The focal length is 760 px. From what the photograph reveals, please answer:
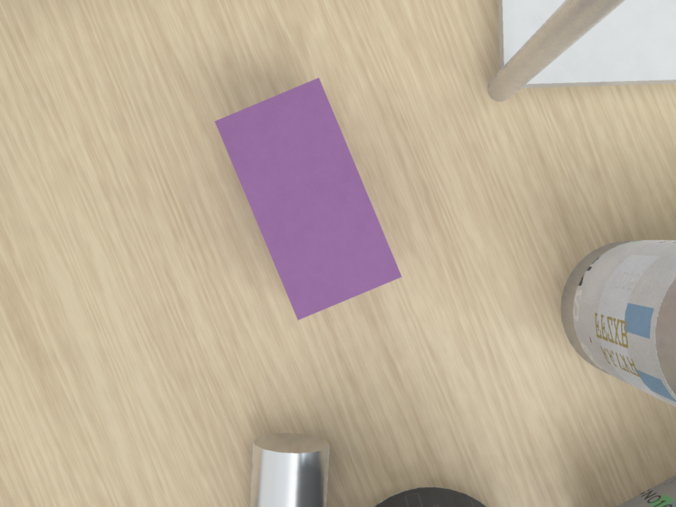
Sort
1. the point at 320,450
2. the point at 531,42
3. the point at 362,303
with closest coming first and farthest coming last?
the point at 531,42 → the point at 320,450 → the point at 362,303

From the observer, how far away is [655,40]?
27.3 centimetres

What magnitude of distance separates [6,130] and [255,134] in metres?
0.11

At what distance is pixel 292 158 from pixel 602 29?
0.13m

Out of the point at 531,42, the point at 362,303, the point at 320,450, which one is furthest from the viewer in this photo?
the point at 362,303

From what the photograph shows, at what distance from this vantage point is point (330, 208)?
9.09 inches

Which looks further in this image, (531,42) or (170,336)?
(170,336)

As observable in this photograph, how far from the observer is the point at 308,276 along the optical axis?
231 mm

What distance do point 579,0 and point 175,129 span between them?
15.7cm

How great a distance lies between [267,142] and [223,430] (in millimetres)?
114

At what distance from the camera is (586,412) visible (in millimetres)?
282

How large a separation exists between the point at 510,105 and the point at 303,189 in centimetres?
9.6

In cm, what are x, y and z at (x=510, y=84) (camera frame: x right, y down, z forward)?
(5.7, -5.6, 25.3)

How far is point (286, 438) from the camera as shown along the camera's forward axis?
0.902 feet

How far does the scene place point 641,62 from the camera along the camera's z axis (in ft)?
0.90

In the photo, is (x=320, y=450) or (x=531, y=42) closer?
(x=531, y=42)

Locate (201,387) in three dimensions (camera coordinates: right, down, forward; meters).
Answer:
(-0.051, 0.050, 0.282)

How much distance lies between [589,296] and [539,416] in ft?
0.18

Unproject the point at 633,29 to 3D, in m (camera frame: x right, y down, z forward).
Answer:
(0.106, -0.080, 0.273)

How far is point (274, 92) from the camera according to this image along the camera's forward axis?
0.921ft

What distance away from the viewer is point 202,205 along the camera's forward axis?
0.923ft

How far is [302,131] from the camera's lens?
0.23 metres

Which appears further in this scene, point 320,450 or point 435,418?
point 435,418
